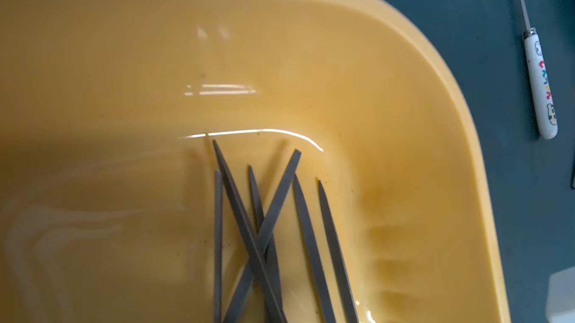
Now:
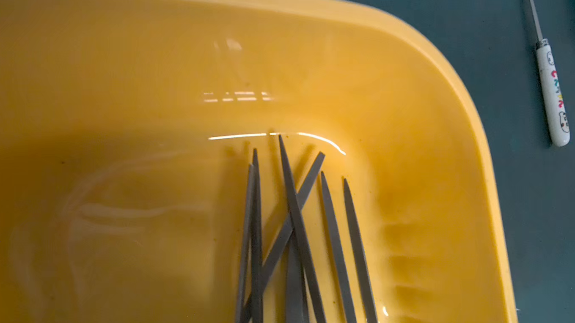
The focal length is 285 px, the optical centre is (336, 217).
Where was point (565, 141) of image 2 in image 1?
[553, 134]
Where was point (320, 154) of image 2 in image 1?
[296, 151]
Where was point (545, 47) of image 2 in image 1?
[533, 36]
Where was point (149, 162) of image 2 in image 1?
[101, 167]
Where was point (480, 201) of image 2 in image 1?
[470, 204]
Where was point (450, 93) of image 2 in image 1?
[438, 86]
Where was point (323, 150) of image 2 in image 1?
[299, 148]
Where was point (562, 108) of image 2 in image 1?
[549, 100]
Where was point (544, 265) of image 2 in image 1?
[532, 260]
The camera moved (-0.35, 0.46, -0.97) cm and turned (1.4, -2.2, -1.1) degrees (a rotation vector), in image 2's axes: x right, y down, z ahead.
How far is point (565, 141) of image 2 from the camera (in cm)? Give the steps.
In image 1: (553, 134)
Lens distortion: small
With the camera's turn undone = (553, 134) rotated by (-1.4, 2.2, 1.1) degrees = (571, 143)
Shift in x = 571 − 565 = 6 px, too small to triangulate
Depth by eye ≈ 24.7 cm
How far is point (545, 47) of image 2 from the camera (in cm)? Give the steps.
In image 1: (533, 36)
Lens distortion: small, but non-square pixels can throw off triangulation
Depth by eye ≈ 24.2 cm
